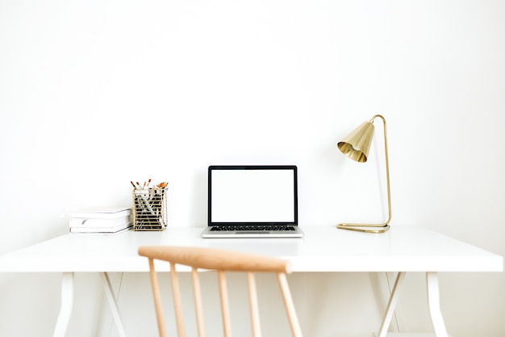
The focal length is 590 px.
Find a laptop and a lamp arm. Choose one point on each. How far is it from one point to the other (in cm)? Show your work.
Laptop: pixel (252, 201), depth ~ 202.6 cm
Lamp arm: pixel (389, 195), depth ~ 200.3 cm
Gap in the image plane ~ 46.7 cm
Depth gap = 202.6 - 200.3 = 2.3 cm
Total distance = sqrt(gap in the image plane**2 + depth gap**2) = sqrt(46.7**2 + 2.3**2) = 46.8 cm
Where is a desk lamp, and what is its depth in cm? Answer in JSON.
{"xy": [361, 155], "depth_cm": 202.2}
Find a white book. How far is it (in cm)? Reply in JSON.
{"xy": [102, 212], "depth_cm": 192.5}
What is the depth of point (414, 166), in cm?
212.7
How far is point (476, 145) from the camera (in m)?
2.121
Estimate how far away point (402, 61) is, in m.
2.135
